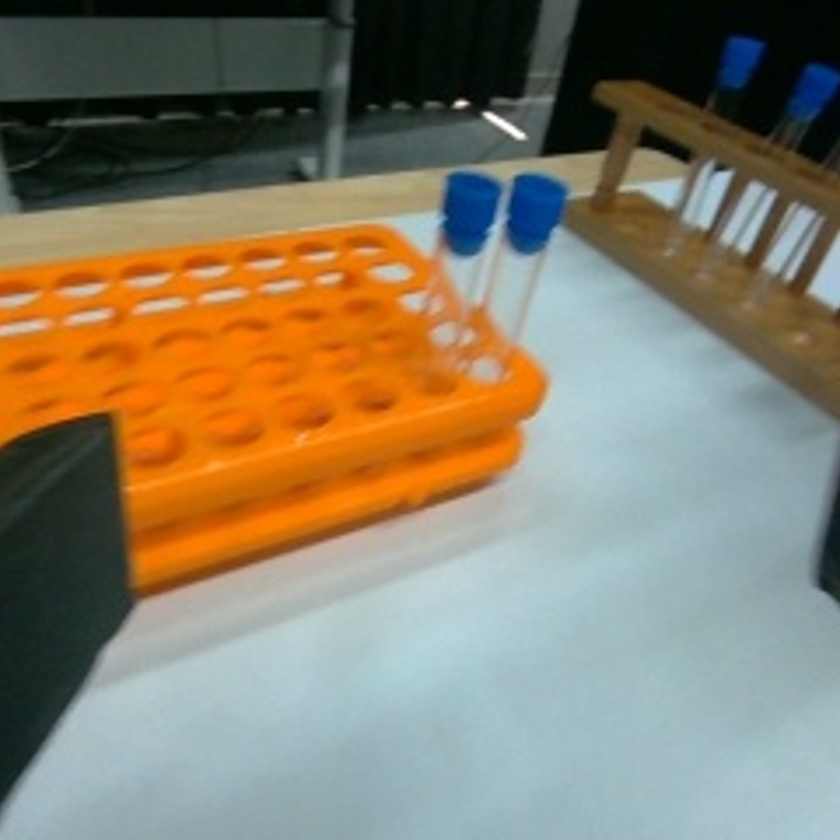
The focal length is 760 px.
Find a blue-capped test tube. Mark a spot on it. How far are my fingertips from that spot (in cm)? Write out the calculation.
Where the fingertips would meet: at (467, 472), depth ≈ 11.4 cm
Blue-capped test tube: at (540, 194), depth ≈ 21.1 cm
Forward = object depth - fingertip depth = 21.1 - 11.4 = 9.7 cm
Right of the fingertips ≈ 2.9 cm
Down from the fingertips ≈ -7.1 cm
Total distance = sqrt(forward^2 + right^2 + down^2) = sqrt(9.7^2 + 2.9^2 + (-7.1)^2) = 12.4 cm
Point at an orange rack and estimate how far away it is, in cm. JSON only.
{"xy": [250, 348], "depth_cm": 25.1}
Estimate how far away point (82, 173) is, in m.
1.807
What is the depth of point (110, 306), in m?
0.258
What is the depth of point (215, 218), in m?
0.462
